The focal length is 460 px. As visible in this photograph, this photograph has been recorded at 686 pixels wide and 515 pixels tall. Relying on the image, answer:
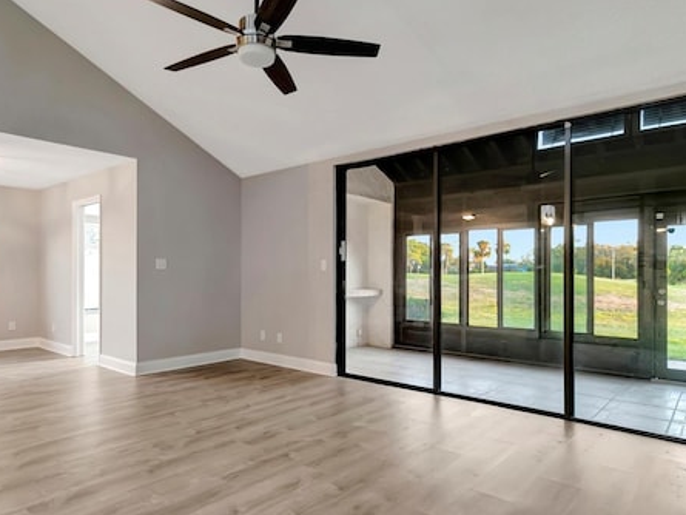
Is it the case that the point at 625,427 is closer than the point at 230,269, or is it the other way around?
the point at 625,427

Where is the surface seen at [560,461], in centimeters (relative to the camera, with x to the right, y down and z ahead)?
(141, 134, 302)

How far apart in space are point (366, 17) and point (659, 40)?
6.49 feet

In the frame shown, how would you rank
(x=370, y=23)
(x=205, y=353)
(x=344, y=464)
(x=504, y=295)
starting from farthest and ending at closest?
(x=205, y=353) > (x=504, y=295) > (x=370, y=23) > (x=344, y=464)

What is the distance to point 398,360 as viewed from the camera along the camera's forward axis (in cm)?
531

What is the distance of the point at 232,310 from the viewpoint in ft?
20.9

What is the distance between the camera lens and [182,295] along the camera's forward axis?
579 cm

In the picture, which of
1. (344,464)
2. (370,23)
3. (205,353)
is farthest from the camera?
(205,353)

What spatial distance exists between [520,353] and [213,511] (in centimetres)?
335

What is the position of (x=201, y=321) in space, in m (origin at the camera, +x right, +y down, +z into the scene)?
(-1.88, 0.85, 5.99)

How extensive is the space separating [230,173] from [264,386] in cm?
308

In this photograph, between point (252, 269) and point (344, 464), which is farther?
point (252, 269)

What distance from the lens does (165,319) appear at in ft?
18.4

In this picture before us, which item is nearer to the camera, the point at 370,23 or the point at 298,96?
the point at 370,23

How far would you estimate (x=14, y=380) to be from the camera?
5.00 meters

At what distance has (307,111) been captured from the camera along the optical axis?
188 inches

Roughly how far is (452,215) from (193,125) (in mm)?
3284

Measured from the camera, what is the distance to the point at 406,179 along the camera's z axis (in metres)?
5.18

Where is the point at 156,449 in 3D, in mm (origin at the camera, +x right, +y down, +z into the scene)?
(-1288, 1324, 3081)

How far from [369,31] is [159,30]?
6.52ft

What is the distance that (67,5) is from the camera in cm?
435

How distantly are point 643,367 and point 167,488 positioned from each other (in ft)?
12.9

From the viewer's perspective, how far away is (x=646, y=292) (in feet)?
12.7
